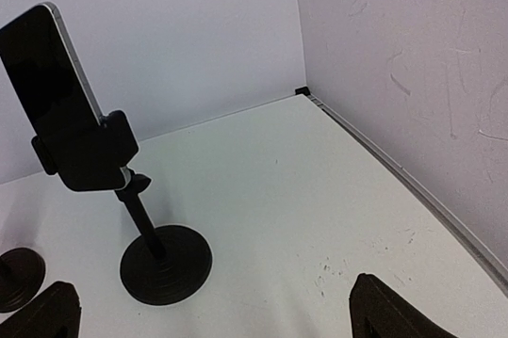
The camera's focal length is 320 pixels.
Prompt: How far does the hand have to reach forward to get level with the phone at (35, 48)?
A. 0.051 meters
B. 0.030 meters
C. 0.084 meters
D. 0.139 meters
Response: D

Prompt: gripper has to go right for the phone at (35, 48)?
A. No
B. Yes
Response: A

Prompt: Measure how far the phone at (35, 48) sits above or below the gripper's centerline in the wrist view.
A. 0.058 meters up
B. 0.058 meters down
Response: A

